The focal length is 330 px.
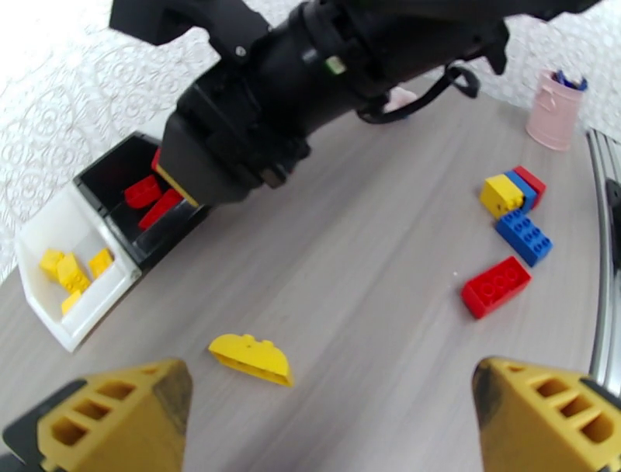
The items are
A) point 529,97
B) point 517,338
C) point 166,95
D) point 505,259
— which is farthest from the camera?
point 529,97

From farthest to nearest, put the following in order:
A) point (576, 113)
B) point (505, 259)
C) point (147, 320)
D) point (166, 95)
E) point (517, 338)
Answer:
point (166, 95)
point (576, 113)
point (505, 259)
point (147, 320)
point (517, 338)

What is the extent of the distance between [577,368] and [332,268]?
0.26m

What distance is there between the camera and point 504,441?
6.4 centimetres

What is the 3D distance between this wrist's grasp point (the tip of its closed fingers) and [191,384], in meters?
0.05

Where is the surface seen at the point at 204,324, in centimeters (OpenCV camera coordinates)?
(-10.9, 8.9, 26.6)

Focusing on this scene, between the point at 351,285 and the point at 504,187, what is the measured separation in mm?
203

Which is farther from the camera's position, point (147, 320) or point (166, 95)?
point (166, 95)

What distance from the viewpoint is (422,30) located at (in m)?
0.10

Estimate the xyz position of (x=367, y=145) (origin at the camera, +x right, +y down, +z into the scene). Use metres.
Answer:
(0.058, -0.111, 0.438)

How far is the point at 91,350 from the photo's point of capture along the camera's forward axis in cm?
24.1

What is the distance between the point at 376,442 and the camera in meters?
0.19

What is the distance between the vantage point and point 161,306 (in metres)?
0.28

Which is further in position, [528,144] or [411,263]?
[528,144]

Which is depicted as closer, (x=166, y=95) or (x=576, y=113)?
(x=576, y=113)

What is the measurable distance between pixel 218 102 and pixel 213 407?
22.0cm

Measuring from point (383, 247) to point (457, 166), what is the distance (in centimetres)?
17.4

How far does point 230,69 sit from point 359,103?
0.204 feet

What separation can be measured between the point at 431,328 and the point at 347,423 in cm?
10.5

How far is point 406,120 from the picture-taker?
0.48m

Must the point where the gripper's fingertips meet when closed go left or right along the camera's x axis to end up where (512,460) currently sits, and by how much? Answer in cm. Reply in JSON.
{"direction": "right", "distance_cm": 4.9}

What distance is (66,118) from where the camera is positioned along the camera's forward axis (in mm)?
365

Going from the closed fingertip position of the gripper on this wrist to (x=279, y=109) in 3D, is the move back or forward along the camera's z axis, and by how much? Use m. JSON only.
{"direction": "forward", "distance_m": 0.048}

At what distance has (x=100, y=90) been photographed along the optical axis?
0.40 metres

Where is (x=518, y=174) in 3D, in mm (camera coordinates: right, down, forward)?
(233, -62, 335)

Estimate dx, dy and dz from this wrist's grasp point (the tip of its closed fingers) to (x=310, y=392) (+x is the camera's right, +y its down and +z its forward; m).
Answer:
(-0.014, 0.079, 0.133)

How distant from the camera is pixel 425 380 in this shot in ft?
0.72
